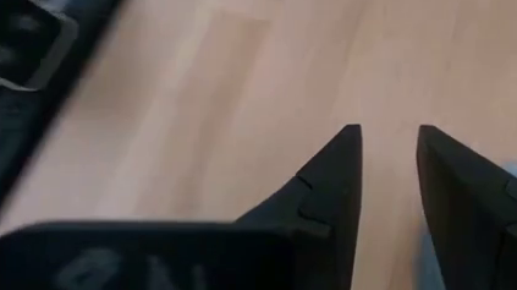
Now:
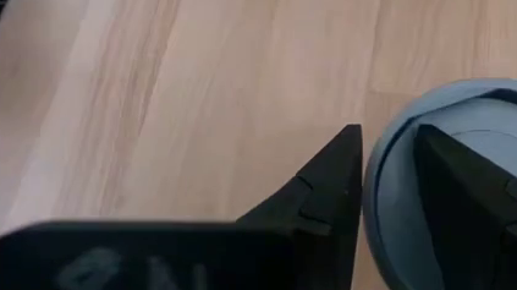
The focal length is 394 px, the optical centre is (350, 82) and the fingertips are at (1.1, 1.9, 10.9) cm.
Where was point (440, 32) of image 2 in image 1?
[495, 94]
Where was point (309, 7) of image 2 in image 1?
[378, 56]
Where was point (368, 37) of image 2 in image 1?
[428, 88]
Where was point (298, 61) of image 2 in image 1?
[363, 103]
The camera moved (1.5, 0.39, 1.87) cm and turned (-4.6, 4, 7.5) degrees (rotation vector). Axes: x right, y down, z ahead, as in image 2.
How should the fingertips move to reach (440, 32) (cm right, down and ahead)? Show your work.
In image 1: (495, 94)
Lens distortion: small
Corrected for the turn = (495, 94) rotated by (4.6, -4, -7.5) degrees = (463, 46)
Disparity in x = 463 - 440 = 23 px
Pixels from centre = 463 - 350 = 113 px
Depth = (focal length · move right - pixels from centre · move ahead) / disparity = (394 · 1.5 - 113 · 1.87) / 23 = (591 - 211.31) / 23 = 379.69 / 23 = 16.5 cm
Right of the camera = (x - centre x) · depth / focal length = (440 - 350) · 16.5 / 394 = 3.8 cm
Down from the camera = (y - centre y) · depth / focal length = (32 - 82) · 16.5 / 394 = -2.1 cm
Offset = (right, down, depth) - fingertips = (3.8, -2.1, 16.5) - (1.1, 1.9, 10.9) = (2.7, -4.0, 5.6) cm
Would closing now pinch that exact spot? no
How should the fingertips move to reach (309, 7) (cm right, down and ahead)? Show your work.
In image 1: (378, 56)
Lens distortion: small
Corrected for the turn = (378, 56) rotated by (4.6, -4, -7.5) degrees = (345, 22)
Disparity in x = 345 - 309 = 36 px
Pixels from centre = 345 - 350 = -5 px
Depth = (focal length · move right - pixels from centre · move ahead) / disparity = (394 · 1.5 - (-5) · 1.87) / 36 = (591 - (-9.35)) / 36 = 600.35 / 36 = 16.7 cm
Right of the camera = (x - centre x) · depth / focal length = (309 - 350) · 16.7 / 394 = -1.7 cm
Down from the camera = (y - centre y) · depth / focal length = (7 - 82) · 16.7 / 394 = -3.2 cm
Offset = (right, down, depth) - fingertips = (-1.7, -3.2, 16.7) - (1.1, 1.9, 10.9) = (-2.8, -5.1, 5.8) cm
Would closing now pinch that exact spot? no
